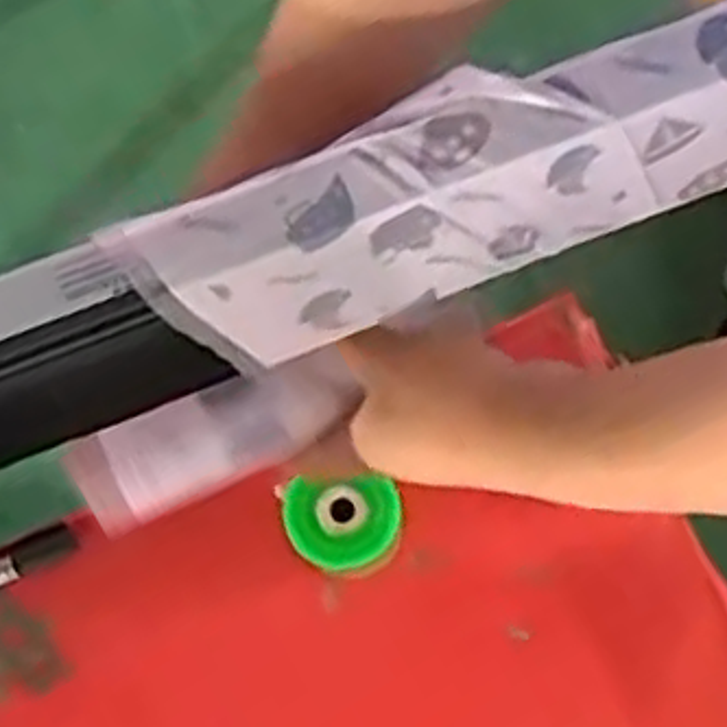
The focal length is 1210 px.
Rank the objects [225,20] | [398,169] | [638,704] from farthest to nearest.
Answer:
[225,20] → [638,704] → [398,169]

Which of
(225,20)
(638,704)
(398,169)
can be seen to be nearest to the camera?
(398,169)

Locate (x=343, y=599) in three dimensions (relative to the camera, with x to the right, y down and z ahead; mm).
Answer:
(-11, 138, 712)

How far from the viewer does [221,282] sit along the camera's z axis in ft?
1.373

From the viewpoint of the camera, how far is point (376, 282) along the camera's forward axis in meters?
0.452

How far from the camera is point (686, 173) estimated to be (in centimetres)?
46.9

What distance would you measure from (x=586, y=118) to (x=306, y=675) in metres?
0.403

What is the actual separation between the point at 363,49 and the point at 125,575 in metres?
0.354

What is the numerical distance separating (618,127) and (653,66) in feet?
0.081

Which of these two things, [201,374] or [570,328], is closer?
[201,374]

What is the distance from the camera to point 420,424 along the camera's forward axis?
19.00 inches

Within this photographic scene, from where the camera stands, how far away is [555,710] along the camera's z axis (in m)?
0.700

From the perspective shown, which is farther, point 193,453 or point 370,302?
point 193,453

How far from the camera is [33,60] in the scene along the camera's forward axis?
162.6 cm

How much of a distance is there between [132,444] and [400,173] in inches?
7.05

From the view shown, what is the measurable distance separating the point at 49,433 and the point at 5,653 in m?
0.295

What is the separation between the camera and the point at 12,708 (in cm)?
70.6

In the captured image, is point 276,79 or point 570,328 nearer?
point 276,79

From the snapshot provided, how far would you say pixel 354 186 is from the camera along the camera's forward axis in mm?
418

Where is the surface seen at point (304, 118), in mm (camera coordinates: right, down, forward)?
(-24, -101, 505)

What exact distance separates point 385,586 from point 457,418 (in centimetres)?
27.0

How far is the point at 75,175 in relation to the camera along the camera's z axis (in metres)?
1.652

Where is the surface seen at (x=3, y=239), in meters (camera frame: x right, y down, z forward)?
(-0.471, -0.163, 1.617)
